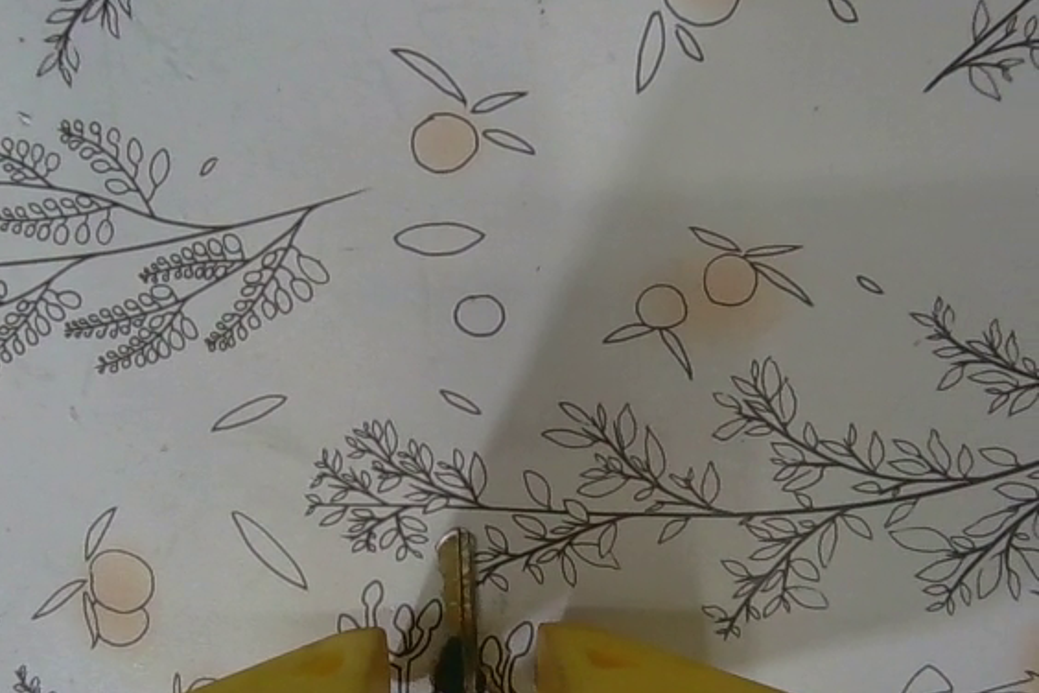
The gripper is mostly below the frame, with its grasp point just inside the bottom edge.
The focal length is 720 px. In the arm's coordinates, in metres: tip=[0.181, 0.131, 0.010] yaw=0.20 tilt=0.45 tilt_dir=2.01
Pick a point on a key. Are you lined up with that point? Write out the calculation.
Key: pixel (452, 686)
Going straight down, the gripper lands at: (463, 664)
Gap right in the image ≈ -0.001 m
Gap up in the image ≈ -0.003 m
Image right, in the arm's axes = (cos(yaw), sin(yaw)) = (cos(0.20), sin(0.20)) = (0.980, 0.199)
Image up, in the arm's axes = (-sin(yaw), cos(yaw)) = (-0.199, 0.980)
Move = gap right × image right + gap up × image up = -0.001 × (0.980, 0.199) + (-0.003) × (-0.199, 0.980) = (0.000, -0.003) m
Target = tip + move = (0.181, 0.131) + (0.000, -0.003) = (0.181, 0.128) m
Distance to move = √(0.000² + (-0.003)²) = 0.003 m
Lined up (within 0.02 m)? 0.003 < 0.02, so yes
